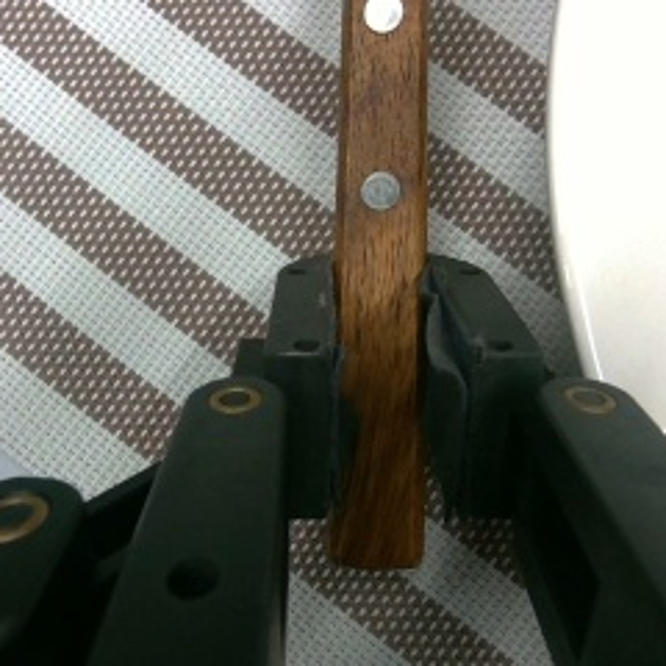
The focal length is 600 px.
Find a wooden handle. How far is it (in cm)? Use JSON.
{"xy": [381, 237], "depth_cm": 9.2}
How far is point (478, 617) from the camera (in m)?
0.10
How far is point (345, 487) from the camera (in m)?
0.09
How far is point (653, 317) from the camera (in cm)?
8.7
